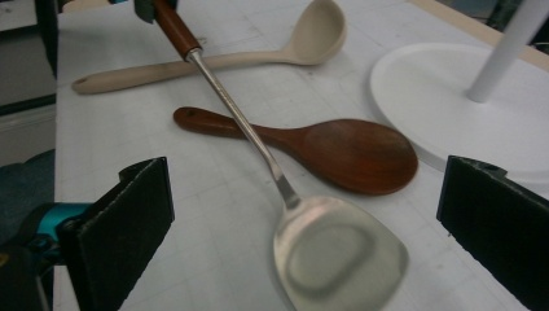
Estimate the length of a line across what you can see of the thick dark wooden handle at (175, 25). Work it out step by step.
Physical size ≈ 1.5 cm
Edge pixels: (165, 33), (182, 20)
Apparent size = √((182 - 165)² + (33 - 20)²) = 21 px
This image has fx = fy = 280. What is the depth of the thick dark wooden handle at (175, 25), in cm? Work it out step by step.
Distance = focal length × physical size / apparent size = 280 × 1.5 / 21 = 20.0 cm
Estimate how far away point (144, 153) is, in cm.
24.2
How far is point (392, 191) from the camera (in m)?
0.204
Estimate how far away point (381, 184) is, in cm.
20.7
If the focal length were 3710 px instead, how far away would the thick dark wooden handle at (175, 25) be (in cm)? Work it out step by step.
Distance = focal length × physical size / apparent size = 3710 × 1.5 / 21 = 265.0 cm
